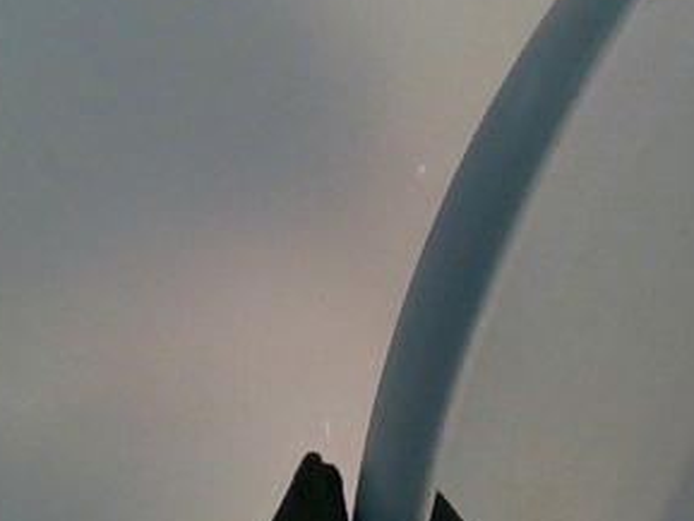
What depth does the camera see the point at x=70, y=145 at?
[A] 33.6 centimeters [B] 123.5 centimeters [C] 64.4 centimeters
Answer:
[A] 33.6 centimeters
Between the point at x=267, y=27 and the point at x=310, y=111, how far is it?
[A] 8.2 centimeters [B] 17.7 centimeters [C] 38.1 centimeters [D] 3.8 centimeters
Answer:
[D] 3.8 centimeters
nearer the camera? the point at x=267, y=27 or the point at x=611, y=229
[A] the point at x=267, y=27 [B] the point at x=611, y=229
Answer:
[B] the point at x=611, y=229
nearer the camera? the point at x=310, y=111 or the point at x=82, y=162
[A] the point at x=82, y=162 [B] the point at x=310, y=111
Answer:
[A] the point at x=82, y=162
